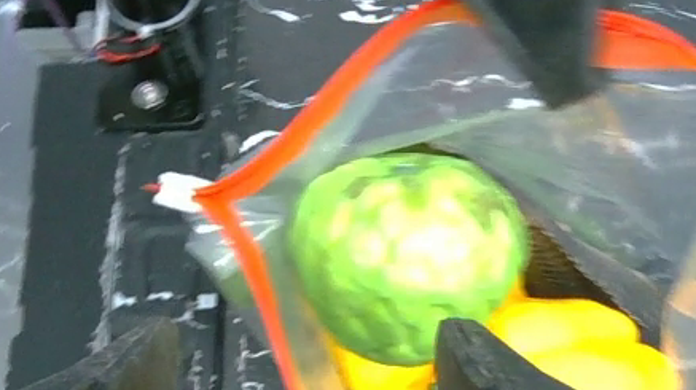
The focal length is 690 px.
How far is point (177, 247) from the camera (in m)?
0.417
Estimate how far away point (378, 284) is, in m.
0.200
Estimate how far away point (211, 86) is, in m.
0.454
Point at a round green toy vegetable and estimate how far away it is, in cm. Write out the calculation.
Position in the image: (405, 234)
Endpoints: (317, 312), (491, 178)
Apparent size = sqrt((491 - 317)^2 + (312 - 178)^2) = 220 px
Physical size ≈ 6.8 cm
Distance = focal length * physical size / apparent size = 690 * 6.8 / 220 = 21.3 cm
